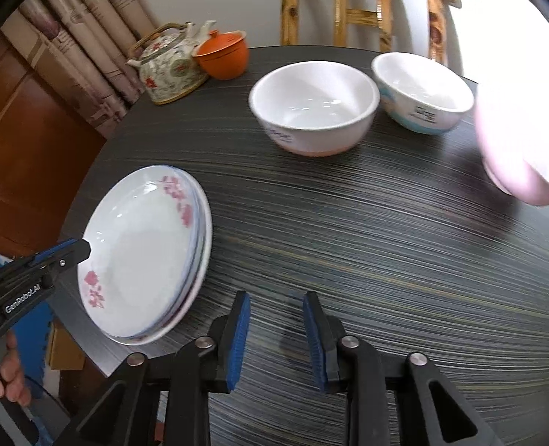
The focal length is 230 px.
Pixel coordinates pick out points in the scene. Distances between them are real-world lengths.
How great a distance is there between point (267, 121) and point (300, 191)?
72 millimetres

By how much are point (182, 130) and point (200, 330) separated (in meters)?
0.26

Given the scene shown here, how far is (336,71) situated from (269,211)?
0.16 m

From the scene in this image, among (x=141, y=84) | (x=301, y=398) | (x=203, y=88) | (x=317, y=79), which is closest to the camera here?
(x=301, y=398)

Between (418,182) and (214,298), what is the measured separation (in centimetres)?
22.0

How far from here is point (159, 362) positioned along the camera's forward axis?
0.212ft

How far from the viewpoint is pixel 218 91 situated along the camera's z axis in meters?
0.32

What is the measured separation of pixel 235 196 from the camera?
0.23 metres

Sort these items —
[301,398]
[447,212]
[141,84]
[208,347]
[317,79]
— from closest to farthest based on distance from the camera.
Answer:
[208,347]
[301,398]
[447,212]
[317,79]
[141,84]

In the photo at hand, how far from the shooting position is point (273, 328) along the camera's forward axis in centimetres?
17.1

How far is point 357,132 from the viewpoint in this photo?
6.78 inches

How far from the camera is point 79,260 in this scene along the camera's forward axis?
0.458 ft

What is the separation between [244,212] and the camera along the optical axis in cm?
21.8

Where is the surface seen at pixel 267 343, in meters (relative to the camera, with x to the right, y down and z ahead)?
(-0.005, 0.095, 0.167)

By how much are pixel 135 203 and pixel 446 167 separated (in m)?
0.34

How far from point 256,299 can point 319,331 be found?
4.36 inches

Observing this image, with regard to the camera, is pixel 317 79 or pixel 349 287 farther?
pixel 317 79

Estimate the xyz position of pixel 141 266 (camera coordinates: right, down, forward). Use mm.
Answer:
(-137, 42, 208)

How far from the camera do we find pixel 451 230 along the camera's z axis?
0.17 m

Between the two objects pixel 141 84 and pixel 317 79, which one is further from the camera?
pixel 141 84

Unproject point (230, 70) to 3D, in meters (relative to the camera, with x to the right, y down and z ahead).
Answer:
(-0.069, -0.242, 0.305)

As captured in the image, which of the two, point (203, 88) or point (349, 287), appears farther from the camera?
point (203, 88)

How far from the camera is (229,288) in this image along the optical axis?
19.2 cm
